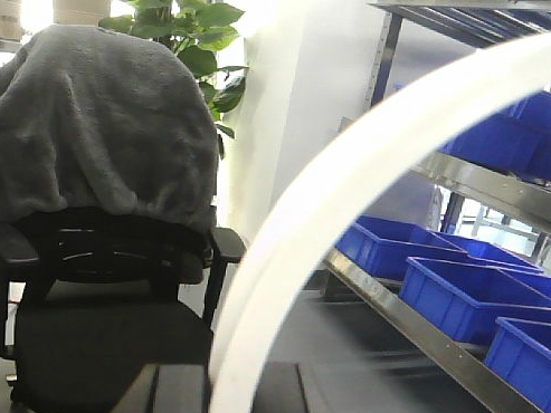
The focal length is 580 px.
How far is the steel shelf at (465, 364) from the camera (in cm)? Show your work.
Actual size ≈ 9.7 cm
Endpoints: (453, 379), (474, 355)
Apparent size = √((474 − 453)² + (379 − 355)²) = 32 px
Depth = focal length × actual size ÷ apparent size = 580 × 9.7 ÷ 32 = 175.8 cm
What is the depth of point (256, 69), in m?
2.619
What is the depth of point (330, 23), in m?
2.246
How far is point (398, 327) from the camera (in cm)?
195.4
